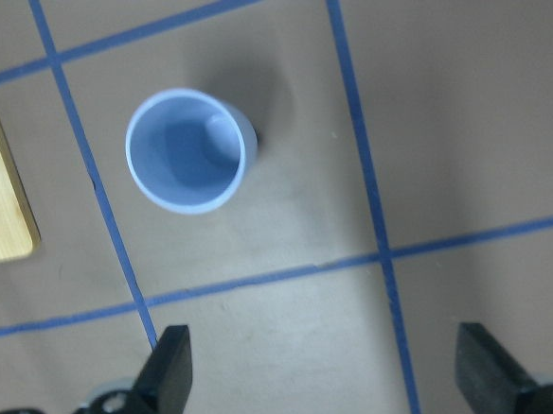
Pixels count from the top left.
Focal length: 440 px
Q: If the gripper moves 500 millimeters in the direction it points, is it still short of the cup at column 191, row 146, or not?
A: No.
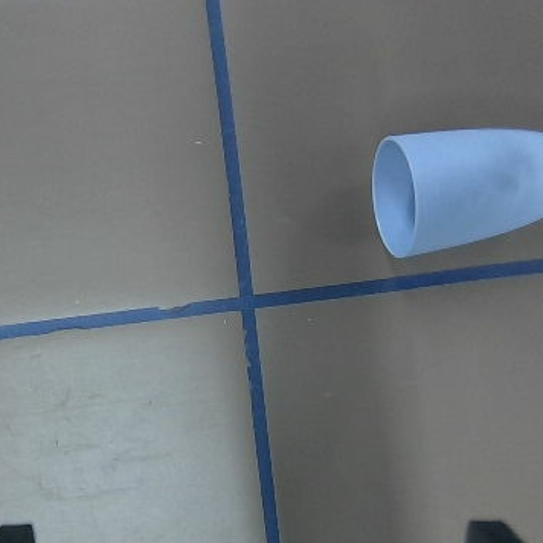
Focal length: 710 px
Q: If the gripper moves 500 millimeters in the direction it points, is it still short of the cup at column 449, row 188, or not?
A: No.
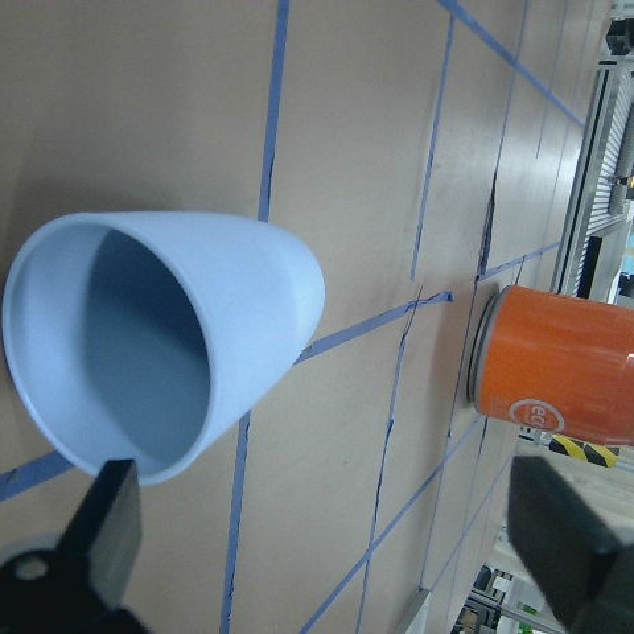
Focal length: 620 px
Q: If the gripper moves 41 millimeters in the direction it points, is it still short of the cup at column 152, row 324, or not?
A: Yes.
